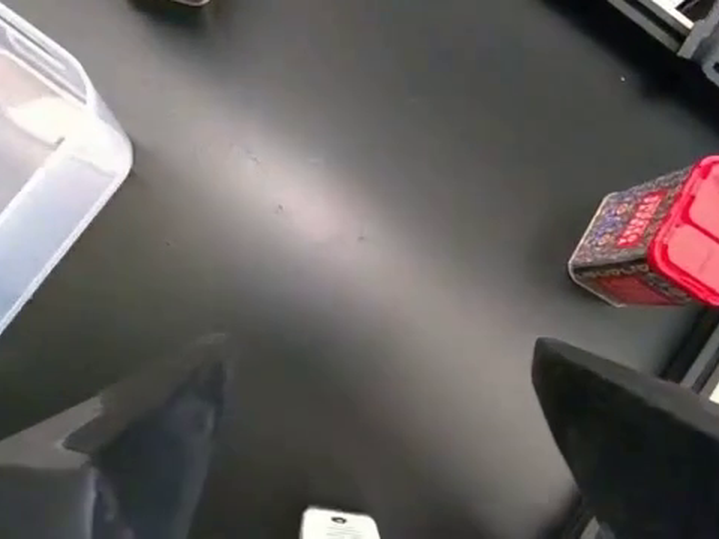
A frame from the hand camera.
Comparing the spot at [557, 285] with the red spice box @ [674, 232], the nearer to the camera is the red spice box @ [674, 232].
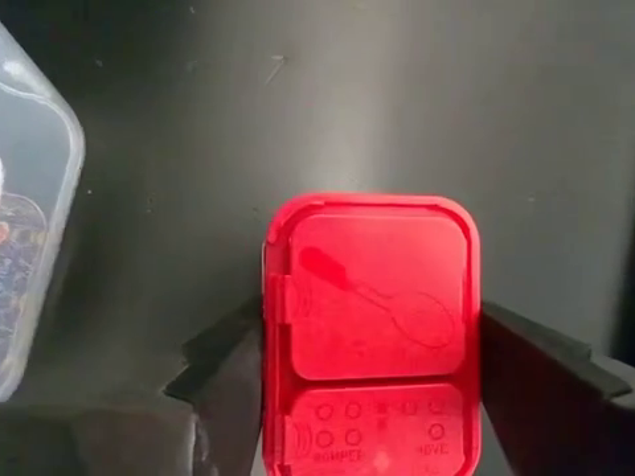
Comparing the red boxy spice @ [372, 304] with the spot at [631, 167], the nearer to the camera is the red boxy spice @ [372, 304].
